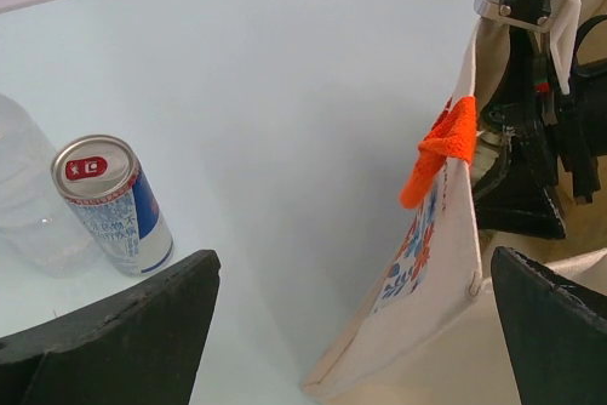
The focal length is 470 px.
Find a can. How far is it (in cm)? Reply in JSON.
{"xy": [97, 174], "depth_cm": 30.6}
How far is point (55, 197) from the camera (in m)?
0.321
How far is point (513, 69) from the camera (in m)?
0.284
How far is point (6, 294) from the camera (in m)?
0.385
